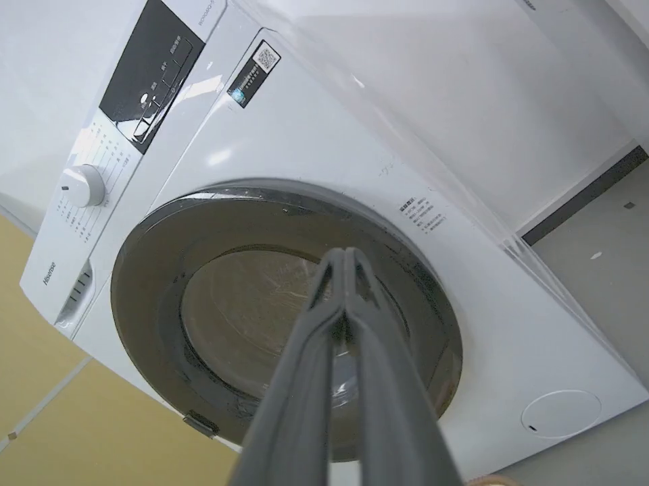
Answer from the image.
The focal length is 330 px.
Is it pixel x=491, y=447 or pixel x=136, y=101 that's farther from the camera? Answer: pixel x=491, y=447
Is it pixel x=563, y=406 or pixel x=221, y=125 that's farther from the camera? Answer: pixel x=563, y=406
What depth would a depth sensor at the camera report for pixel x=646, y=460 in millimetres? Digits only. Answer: 416
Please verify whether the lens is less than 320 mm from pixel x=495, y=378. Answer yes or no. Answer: no
